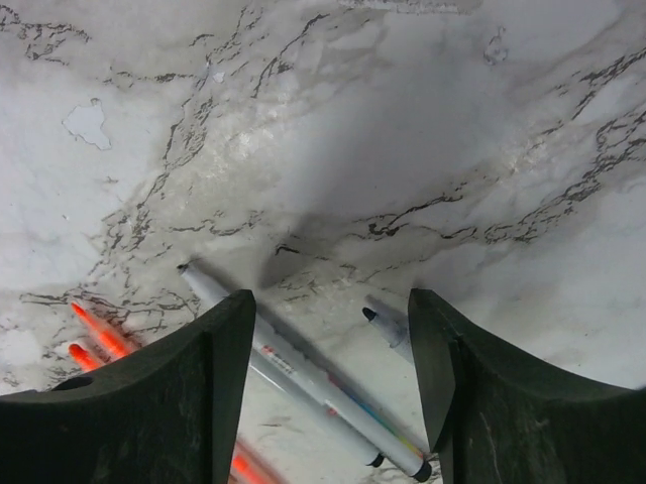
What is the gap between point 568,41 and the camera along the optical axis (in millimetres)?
107

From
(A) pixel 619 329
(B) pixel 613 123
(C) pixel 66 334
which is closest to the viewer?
(B) pixel 613 123

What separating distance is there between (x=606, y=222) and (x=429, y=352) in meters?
0.07

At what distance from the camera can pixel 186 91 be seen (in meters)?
0.13

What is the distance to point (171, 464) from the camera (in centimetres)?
8.0

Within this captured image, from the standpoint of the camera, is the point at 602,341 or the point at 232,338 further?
the point at 602,341

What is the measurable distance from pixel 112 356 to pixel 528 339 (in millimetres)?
159

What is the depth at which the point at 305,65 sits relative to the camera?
12.3 cm

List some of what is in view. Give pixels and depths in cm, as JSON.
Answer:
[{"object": "white-barrelled pen", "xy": [312, 388], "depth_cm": 17.4}]

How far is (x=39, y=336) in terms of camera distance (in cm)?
19.2

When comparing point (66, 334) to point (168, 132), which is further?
point (66, 334)

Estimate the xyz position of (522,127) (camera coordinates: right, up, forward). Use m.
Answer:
(0.056, 0.032, 0.118)

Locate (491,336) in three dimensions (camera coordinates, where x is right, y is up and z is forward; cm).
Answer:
(3.9, -2.2, 9.9)

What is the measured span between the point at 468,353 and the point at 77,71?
137mm

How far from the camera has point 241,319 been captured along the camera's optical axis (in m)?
0.13

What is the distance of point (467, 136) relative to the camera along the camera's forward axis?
0.12 m

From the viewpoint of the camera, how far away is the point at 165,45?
0.422ft
